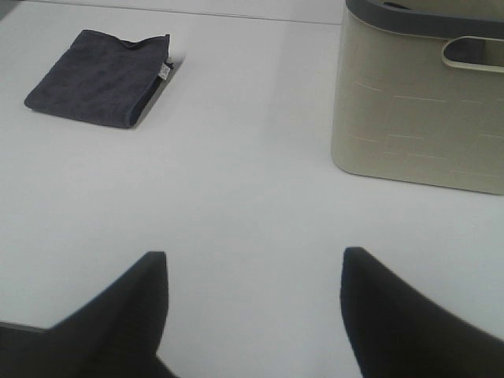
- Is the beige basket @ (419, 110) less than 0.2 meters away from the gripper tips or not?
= no
